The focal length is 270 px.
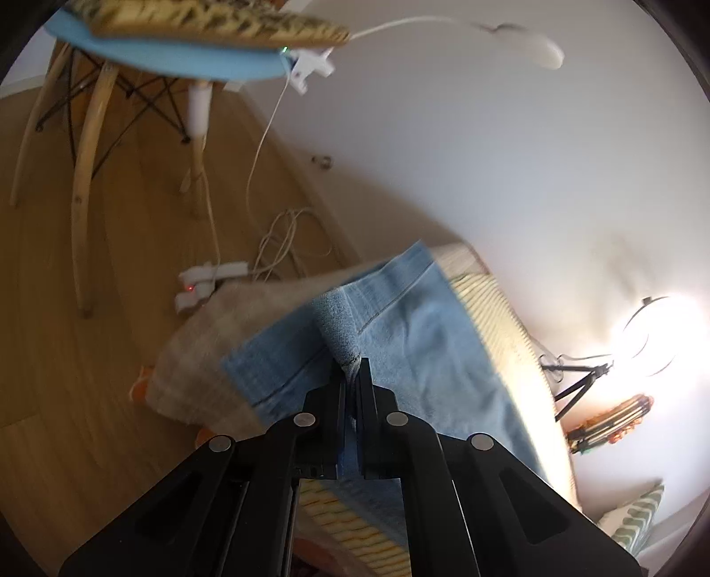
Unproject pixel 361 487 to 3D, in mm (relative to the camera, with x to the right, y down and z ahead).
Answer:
(5, 82, 97)

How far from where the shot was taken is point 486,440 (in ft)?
0.207

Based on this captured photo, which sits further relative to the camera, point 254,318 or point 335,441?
point 254,318

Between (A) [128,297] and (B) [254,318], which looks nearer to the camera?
(B) [254,318]

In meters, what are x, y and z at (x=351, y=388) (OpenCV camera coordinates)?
(0.001, 0.036, 0.102)

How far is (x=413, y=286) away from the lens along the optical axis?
0.670ft

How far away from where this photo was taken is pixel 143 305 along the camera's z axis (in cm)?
37.0

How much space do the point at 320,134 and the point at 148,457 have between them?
0.928 metres

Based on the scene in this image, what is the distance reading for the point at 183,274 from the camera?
40.6 centimetres

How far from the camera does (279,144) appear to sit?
0.873 m

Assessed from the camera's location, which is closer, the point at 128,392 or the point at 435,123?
the point at 128,392

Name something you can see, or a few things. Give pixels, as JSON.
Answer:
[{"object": "wooden floor", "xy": [88, 355]}]

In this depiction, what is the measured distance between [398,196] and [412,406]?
63.2cm

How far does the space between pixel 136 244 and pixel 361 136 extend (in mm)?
639

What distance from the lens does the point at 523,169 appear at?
1.565 feet

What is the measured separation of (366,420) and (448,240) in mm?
630

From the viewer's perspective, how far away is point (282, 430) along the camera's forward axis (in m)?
0.070

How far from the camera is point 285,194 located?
0.784 m
